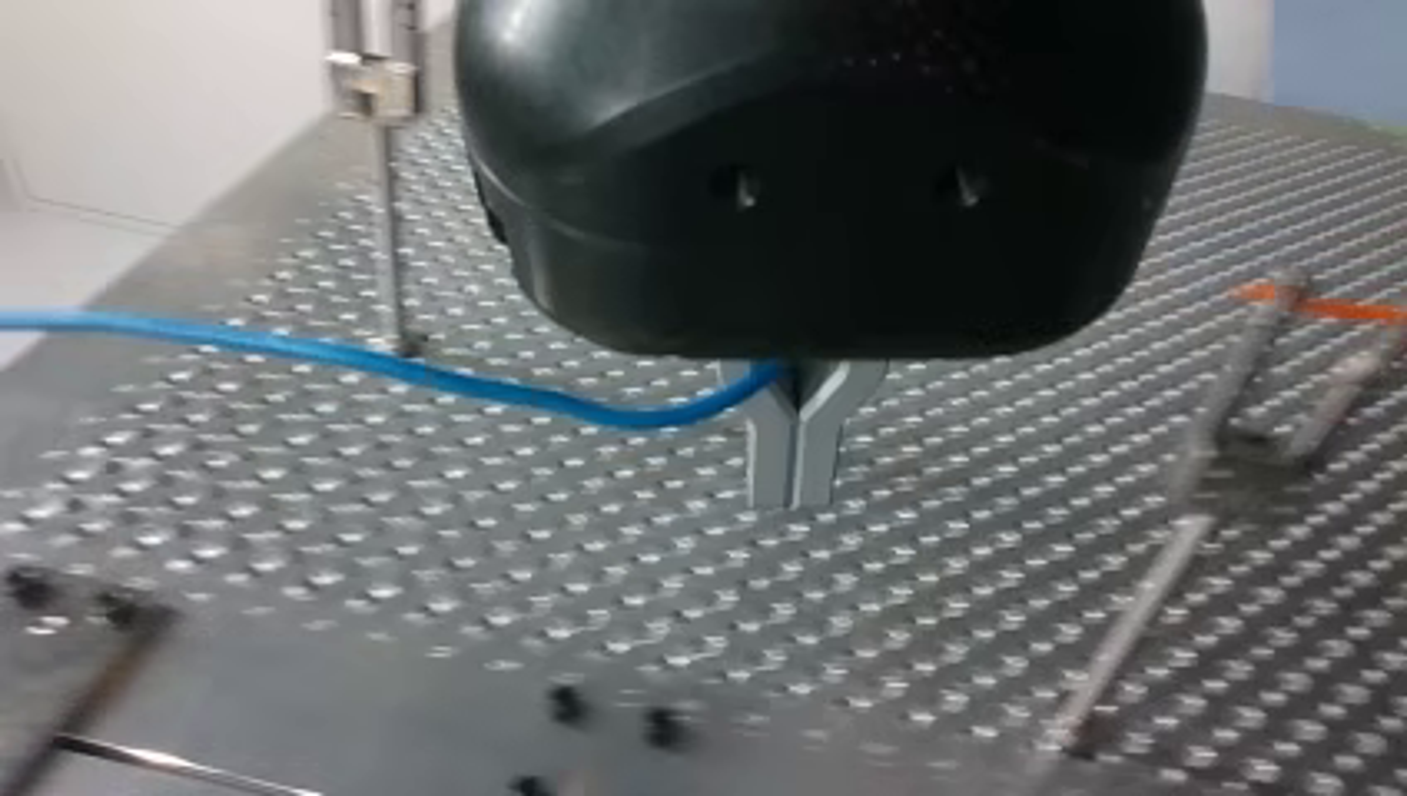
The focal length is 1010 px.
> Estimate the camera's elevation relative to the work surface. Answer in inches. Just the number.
10.6
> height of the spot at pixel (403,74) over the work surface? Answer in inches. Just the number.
4.9
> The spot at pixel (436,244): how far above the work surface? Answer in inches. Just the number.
0.0
